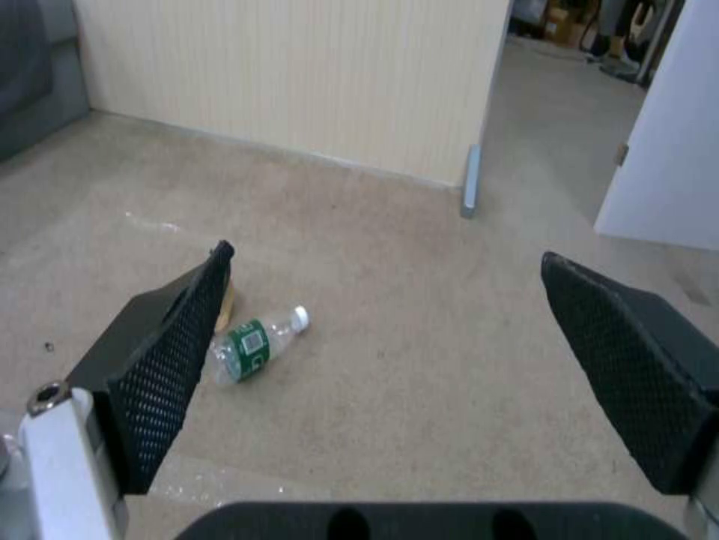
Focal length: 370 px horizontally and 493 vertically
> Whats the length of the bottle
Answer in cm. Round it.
I'd guess 17 centimeters.
